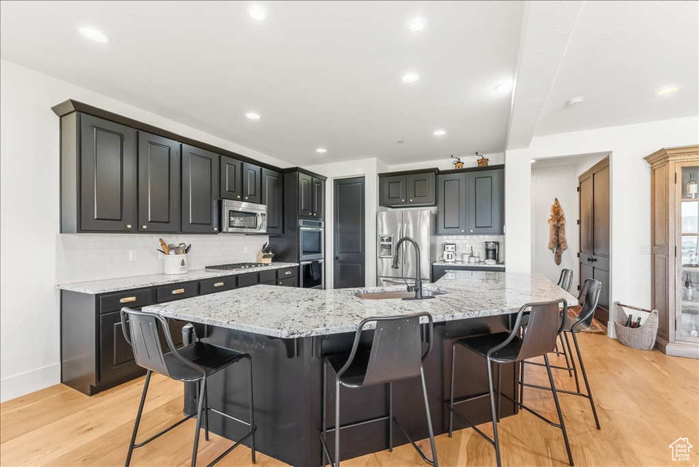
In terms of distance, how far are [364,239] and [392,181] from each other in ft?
3.65

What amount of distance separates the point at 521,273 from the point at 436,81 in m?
2.32

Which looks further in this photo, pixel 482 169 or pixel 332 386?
pixel 482 169

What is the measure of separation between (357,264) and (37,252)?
393cm

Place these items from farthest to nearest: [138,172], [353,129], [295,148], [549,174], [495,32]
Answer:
[549,174] > [295,148] > [353,129] > [138,172] > [495,32]

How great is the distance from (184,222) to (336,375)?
109 inches

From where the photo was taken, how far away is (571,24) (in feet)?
5.44

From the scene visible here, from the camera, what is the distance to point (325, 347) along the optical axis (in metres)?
1.67

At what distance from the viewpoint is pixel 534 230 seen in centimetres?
612

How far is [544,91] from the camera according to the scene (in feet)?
8.02

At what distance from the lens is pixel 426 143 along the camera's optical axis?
4.44 m

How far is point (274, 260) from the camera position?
5.04 m

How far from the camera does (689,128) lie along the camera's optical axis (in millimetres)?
3449

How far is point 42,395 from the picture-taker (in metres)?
2.48

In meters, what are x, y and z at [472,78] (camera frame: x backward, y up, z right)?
(-2.57, 1.29, 1.03)

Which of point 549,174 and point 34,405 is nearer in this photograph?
point 34,405

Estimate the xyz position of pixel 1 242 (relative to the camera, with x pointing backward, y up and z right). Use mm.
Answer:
(-2383, -69, -2695)

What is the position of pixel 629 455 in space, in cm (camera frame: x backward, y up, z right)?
(-179, -129, 163)

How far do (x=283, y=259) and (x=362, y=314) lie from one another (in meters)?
3.53

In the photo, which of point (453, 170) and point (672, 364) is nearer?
point (672, 364)

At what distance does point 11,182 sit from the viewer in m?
2.42

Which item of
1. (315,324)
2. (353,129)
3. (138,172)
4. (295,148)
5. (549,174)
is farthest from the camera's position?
(549,174)

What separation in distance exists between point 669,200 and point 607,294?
1.39 meters
